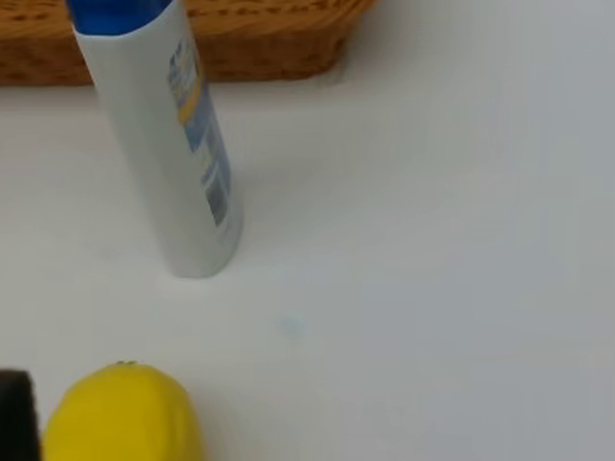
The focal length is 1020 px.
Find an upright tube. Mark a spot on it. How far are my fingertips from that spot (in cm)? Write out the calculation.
Where the fingertips would meet: at (398, 416), depth ≈ 12.0 cm
Upright tube: at (158, 122), depth ≈ 39.6 cm
Forward = object depth - fingertip depth = 39.6 - 12.0 = 27.6 cm
Right of the fingertips ≈ -8.3 cm
Down from the fingertips ≈ -4.3 cm
Straight-line distance = √(forward² + right² + down²) = √(27.6² + (-8.3)² + (-4.3)²) = 29.1 cm
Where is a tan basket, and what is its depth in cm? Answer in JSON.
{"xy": [293, 27], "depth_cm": 49.6}
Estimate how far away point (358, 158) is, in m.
0.514
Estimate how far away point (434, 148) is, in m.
0.513
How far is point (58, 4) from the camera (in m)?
0.624
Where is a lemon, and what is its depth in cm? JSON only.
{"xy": [121, 460], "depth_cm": 35.7}
